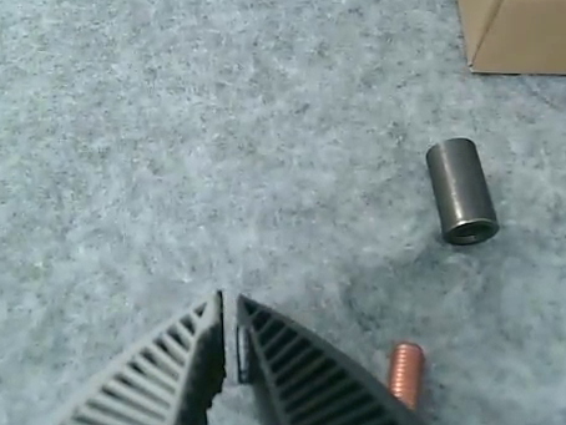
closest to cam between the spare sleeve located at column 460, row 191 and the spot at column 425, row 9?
The spare sleeve located at column 460, row 191.
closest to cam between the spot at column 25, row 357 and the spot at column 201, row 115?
The spot at column 25, row 357.
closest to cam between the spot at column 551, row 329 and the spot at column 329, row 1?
The spot at column 551, row 329.
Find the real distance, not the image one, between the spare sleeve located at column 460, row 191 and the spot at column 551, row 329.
4.8cm.
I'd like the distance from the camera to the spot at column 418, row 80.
19.8cm.
